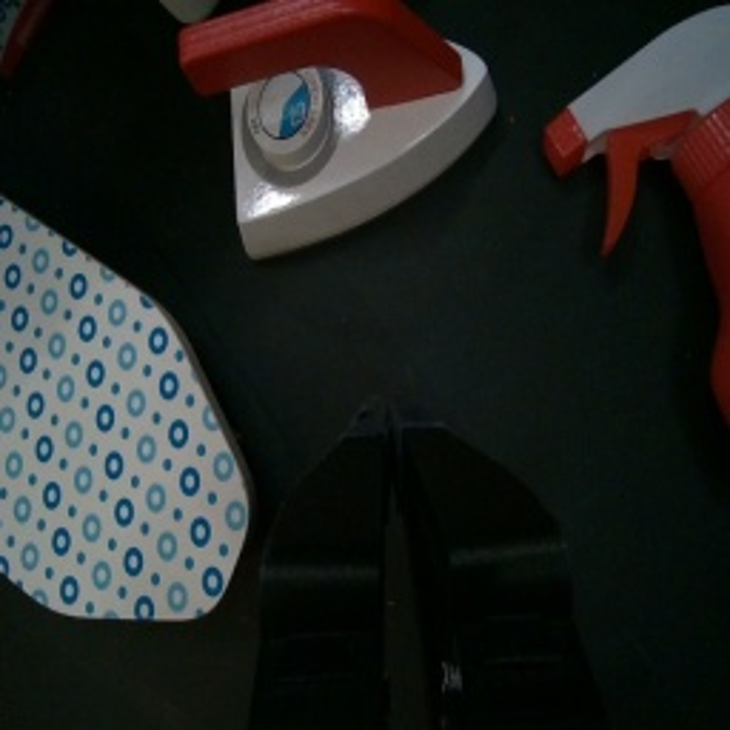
Question: Which is nearer to us in this shot, pixel column 61, row 169 or pixel column 443, row 89?
Answer: pixel column 443, row 89

Question: Give me the depth of the iron located at column 329, row 129. Measure in m.
Answer: 0.199

Question: For my depth test, please say which of pixel column 112, row 152 and pixel column 611, row 89 is the farther object.
Answer: pixel column 112, row 152

Question: Check: pixel column 651, row 414 nearer than 0.43 meters to camera? Write 1 for yes and 0 for no.
Answer: 1

Question: What distance separates pixel column 121, row 677 from the camera in m?
Answer: 0.227

Question: So how far away from us is pixel column 21, row 295 in this picture in m?
Answer: 0.218

Question: What's the length of the vector from pixel column 112, row 152 to the iron located at column 329, row 129 in m?
Answer: 0.143

Question: distance pixel column 121, row 677 and pixel column 611, row 89
Measure in m.
Answer: 0.311

